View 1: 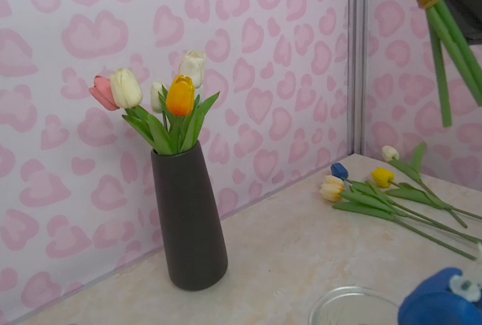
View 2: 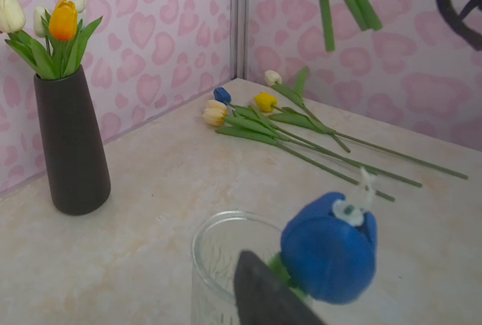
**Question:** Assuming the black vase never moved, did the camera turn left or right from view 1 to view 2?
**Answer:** Right

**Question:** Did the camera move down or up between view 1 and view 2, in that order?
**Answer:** Down

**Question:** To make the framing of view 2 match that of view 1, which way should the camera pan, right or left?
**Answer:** Left

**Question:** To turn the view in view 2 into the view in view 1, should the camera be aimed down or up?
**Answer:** Up

